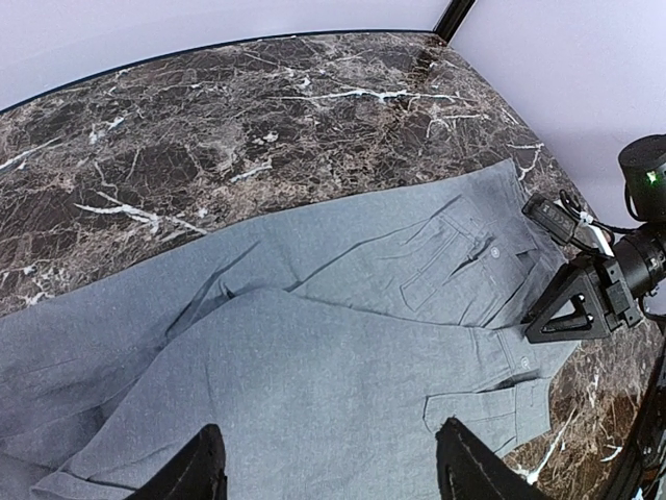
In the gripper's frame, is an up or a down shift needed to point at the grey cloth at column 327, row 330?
It's down.
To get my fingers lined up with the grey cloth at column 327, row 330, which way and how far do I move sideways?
Just about 0.001 m left.
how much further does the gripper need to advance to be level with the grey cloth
About 0.146 m, forward only.
